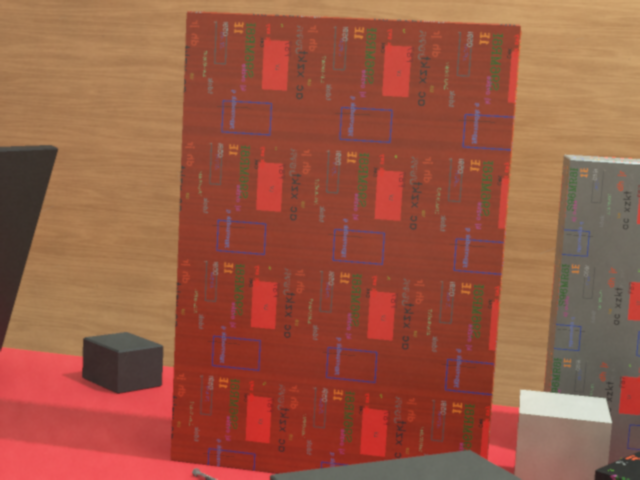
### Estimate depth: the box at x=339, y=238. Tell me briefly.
The distance between the lens and the box at x=339, y=238 is 64.2 cm.

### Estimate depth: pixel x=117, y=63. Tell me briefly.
The distance between the lens and pixel x=117, y=63 is 113.5 cm.

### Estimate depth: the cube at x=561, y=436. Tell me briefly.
The distance between the lens and the cube at x=561, y=436 is 63.9 cm.

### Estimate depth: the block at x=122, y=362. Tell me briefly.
The distance between the lens and the block at x=122, y=362 is 82.0 cm.

